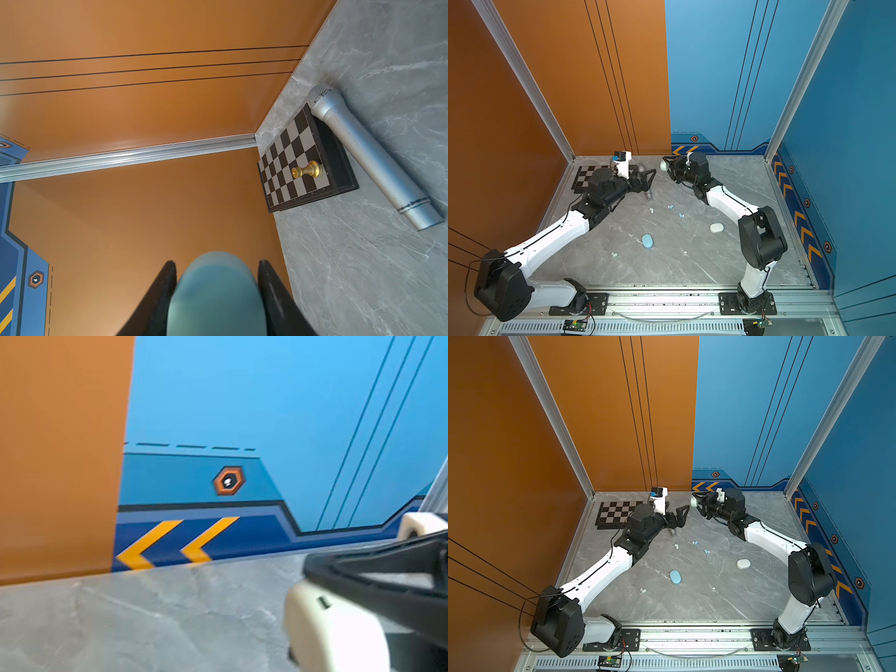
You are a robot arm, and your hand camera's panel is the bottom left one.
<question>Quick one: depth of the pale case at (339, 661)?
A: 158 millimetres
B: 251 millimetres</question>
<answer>A: 158 millimetres</answer>
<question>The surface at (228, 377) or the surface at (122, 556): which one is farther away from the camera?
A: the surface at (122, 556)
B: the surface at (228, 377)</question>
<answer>A: the surface at (122, 556)</answer>
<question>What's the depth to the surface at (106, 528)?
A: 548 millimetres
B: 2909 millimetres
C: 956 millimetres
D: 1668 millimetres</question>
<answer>A: 548 millimetres</answer>
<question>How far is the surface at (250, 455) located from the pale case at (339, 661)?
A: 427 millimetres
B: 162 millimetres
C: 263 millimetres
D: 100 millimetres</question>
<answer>A: 427 millimetres</answer>
